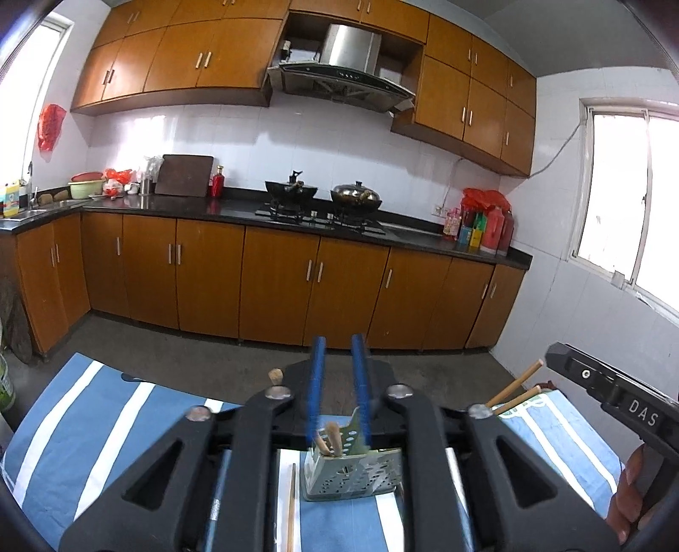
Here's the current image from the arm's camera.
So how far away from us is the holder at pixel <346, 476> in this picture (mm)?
The depth is 223 millimeters.
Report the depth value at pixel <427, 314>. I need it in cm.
Roughly 157.7 centimeters.
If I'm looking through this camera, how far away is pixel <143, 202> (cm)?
Roughly 120.2 centimeters.
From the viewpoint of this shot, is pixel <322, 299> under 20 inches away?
No
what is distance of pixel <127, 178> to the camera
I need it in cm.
About 135.3 centimeters.
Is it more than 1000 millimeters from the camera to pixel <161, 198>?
Yes
